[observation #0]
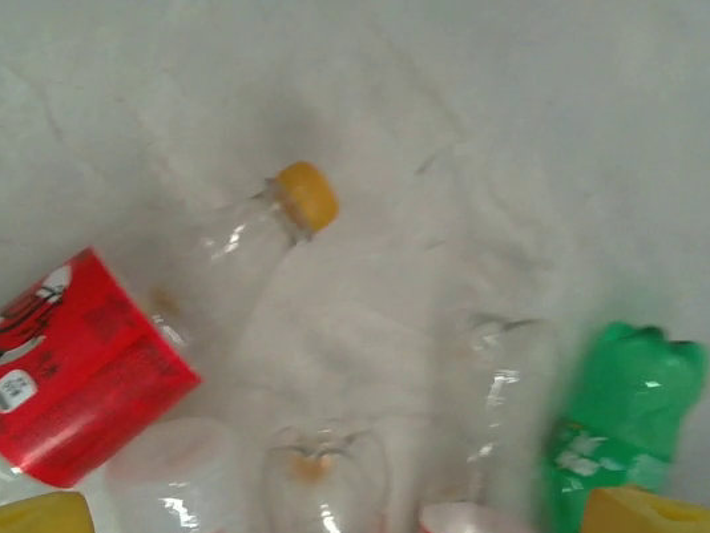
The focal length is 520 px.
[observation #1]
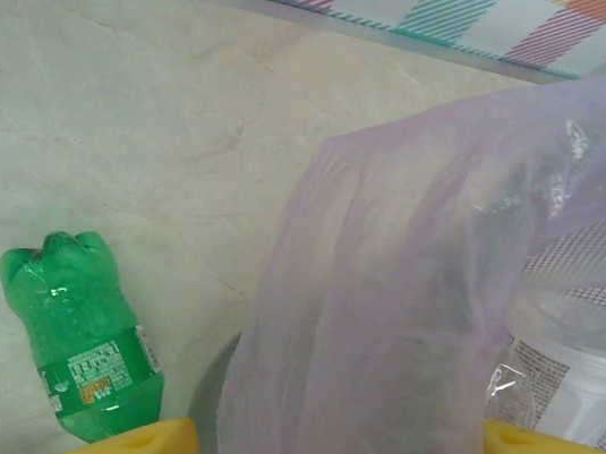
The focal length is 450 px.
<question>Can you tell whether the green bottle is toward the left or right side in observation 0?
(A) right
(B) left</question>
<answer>A</answer>
